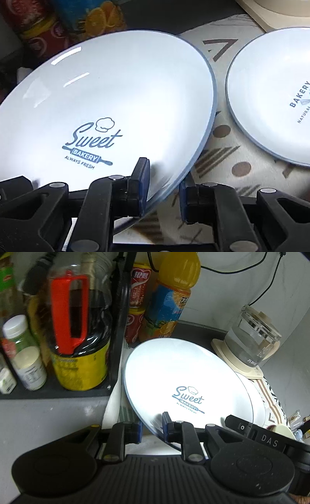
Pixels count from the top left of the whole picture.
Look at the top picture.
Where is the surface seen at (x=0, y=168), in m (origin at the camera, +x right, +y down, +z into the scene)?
(-0.116, 0.034, 0.179)

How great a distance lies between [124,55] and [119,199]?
0.144 m

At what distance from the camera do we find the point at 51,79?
0.222 meters

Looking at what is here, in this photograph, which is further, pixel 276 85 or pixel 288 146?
pixel 276 85

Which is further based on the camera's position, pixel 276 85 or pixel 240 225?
pixel 276 85

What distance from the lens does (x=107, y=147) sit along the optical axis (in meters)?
0.188

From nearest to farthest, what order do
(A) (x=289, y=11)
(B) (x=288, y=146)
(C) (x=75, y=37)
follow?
(B) (x=288, y=146) → (A) (x=289, y=11) → (C) (x=75, y=37)

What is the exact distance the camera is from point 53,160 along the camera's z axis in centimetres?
19.3

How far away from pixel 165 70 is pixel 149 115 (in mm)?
36

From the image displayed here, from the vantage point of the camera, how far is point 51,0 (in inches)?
11.59

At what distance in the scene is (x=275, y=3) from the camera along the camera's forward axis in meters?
0.293

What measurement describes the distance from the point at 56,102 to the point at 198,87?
12.1cm

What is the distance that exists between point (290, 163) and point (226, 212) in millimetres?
175

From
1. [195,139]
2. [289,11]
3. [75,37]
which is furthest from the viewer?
[75,37]

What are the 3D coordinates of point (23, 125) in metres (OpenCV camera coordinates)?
(-0.108, 0.001, 0.206)

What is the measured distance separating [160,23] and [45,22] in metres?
0.166

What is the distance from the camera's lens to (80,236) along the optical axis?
63 millimetres

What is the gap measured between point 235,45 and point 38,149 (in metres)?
0.259

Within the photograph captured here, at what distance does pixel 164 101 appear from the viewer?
189mm

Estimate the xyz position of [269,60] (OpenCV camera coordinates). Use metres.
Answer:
(0.125, -0.070, 0.272)

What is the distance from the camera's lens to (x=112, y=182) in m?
0.103

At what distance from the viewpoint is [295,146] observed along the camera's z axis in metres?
0.226

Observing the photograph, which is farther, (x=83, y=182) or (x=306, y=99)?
(x=306, y=99)
